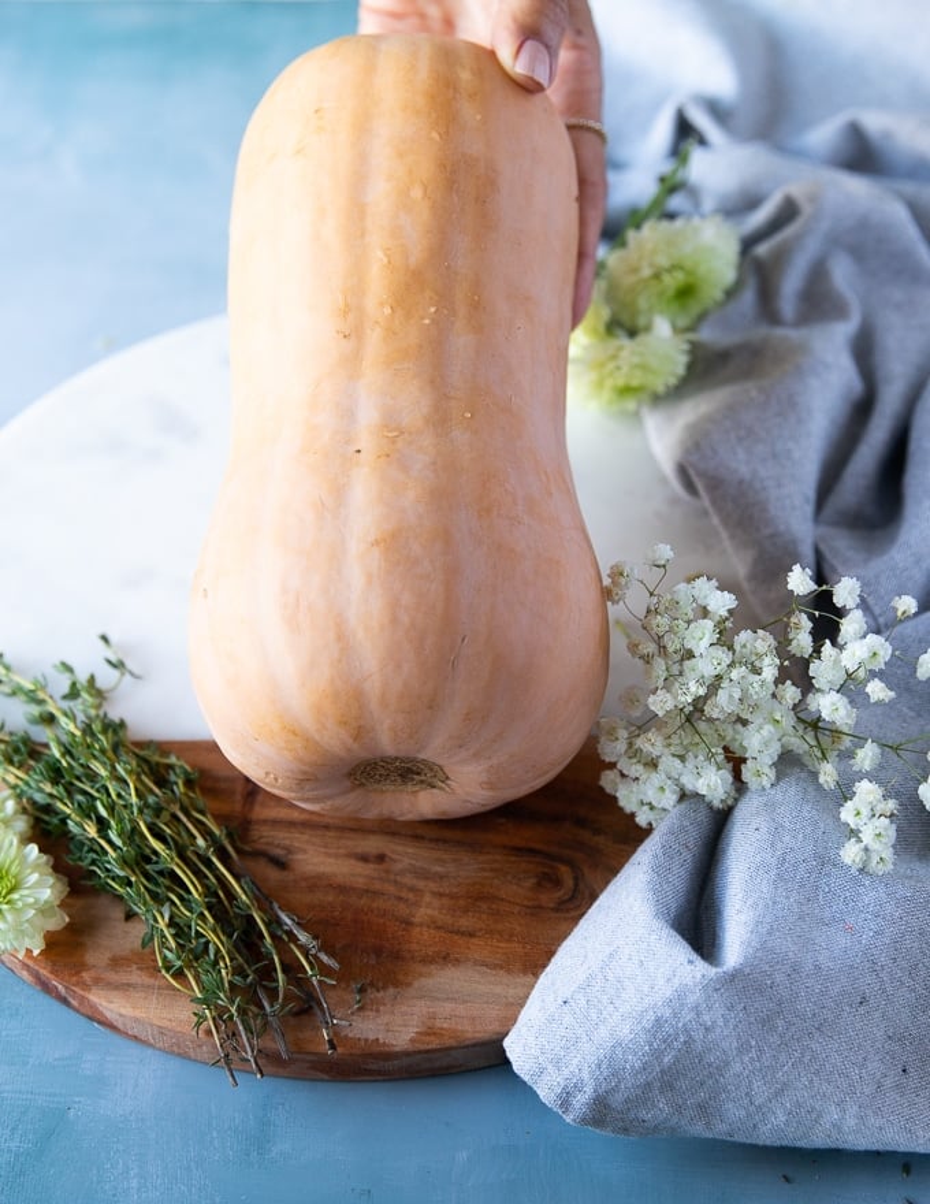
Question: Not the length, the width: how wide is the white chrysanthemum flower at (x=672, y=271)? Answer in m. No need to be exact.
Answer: 0.05 metres

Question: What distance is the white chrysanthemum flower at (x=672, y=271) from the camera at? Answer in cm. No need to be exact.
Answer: 71 centimetres

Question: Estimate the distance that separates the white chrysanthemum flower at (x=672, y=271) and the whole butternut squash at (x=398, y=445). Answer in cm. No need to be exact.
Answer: 19 centimetres

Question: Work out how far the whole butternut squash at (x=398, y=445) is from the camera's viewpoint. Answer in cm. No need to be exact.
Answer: 57 centimetres

